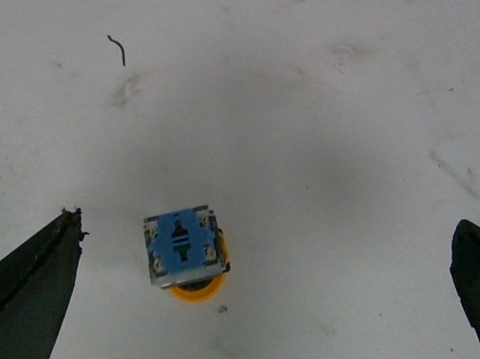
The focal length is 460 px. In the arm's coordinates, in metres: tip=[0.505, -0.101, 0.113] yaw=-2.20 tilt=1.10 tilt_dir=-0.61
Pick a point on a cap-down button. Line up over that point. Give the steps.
Cap-down button: at (183, 248)
Going straight down, the gripper lands at: (242, 336)
Offset right in the picture ≈ -0.029 m
Offset up in the picture ≈ 0.027 m
Picture right, in the arm's axes = (cos(yaw), sin(yaw)) = (cos(-2.20), sin(-2.20)) = (-0.589, -0.808)
Picture up, in the arm's axes = (-sin(yaw), cos(yaw)) = (0.808, -0.589)
Move = offset right × picture right + offset up × picture up = -0.029 × (-0.589, -0.808) + 0.027 × (0.808, -0.589) = (0.039, 0.008) m
Target = tip + move = (0.505, -0.101) + (0.039, 0.008) = (0.544, -0.093) m
Distance to move = √(0.039² + 0.008²) = 0.040 m
Lined up before the move (within 0.02 m)? 0.040 ≥ 0.02, so no
